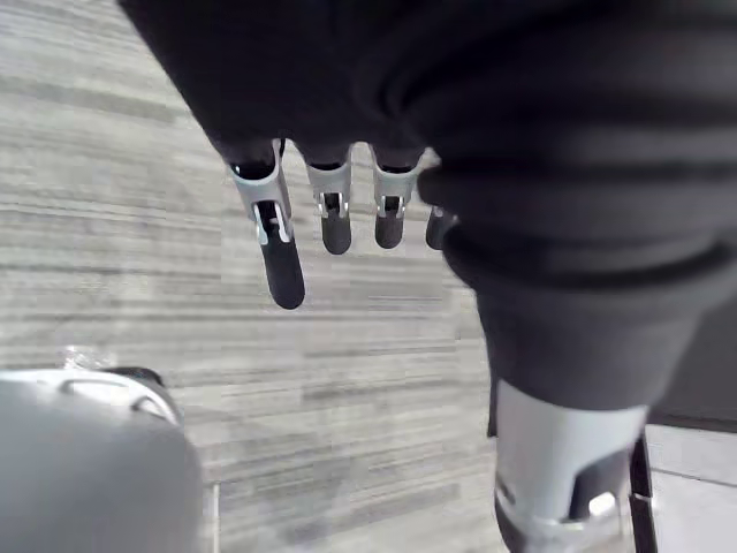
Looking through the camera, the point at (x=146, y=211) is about 50.2 centimetres away.
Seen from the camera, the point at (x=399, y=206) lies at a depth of 17.5 centimetres.
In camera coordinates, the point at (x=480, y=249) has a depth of 6.7 centimetres.
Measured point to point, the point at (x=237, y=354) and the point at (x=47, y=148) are 37.4 centimetres apart.
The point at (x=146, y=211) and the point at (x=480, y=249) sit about 56.8 centimetres from each other.
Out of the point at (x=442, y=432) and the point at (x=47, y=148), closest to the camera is the point at (x=47, y=148).
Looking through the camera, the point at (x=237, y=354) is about 51.1 centimetres away.
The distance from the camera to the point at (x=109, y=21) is 53.2 centimetres.
